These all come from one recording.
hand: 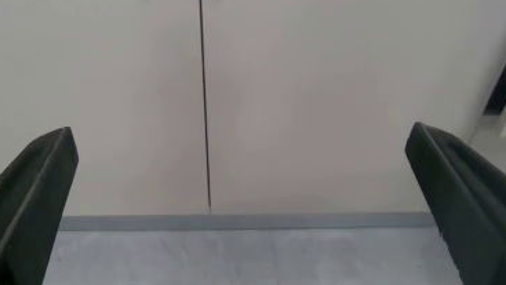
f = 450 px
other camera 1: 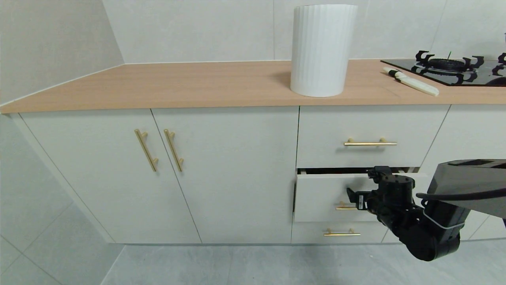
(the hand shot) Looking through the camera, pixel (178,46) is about 54.8cm away.
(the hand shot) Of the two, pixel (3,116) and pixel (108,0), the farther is pixel (3,116).
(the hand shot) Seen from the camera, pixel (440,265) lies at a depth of 85.5cm.
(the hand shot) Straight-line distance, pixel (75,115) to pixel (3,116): 10.3cm.
